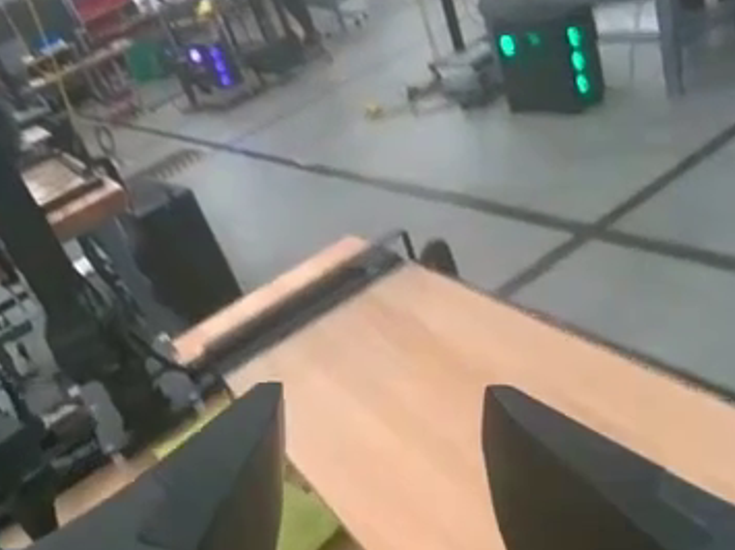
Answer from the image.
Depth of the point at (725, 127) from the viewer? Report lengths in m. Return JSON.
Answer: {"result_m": 3.08}
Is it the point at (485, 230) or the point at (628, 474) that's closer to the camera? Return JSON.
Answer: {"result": "point at (628, 474)"}
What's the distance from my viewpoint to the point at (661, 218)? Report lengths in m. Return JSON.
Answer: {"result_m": 2.65}
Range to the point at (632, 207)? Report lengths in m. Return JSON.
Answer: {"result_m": 2.78}
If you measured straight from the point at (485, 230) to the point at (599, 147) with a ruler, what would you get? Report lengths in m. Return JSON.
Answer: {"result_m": 0.78}
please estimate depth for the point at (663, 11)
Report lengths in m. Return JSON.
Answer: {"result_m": 3.55}
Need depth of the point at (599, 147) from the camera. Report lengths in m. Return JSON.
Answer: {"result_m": 3.34}
